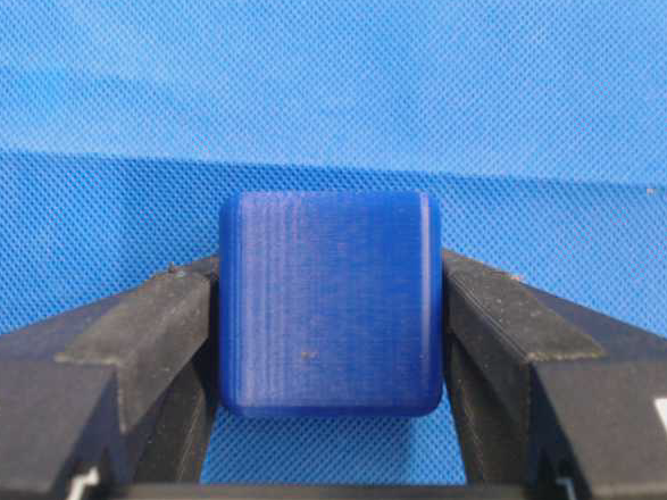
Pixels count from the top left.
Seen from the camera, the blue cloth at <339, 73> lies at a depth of 6.8 inches.
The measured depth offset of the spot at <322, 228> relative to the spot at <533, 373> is 1.5 inches.
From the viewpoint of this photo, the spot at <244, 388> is 5.1 inches away.
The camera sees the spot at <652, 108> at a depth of 6.9 inches.
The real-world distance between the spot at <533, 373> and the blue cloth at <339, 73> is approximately 4.0 inches.
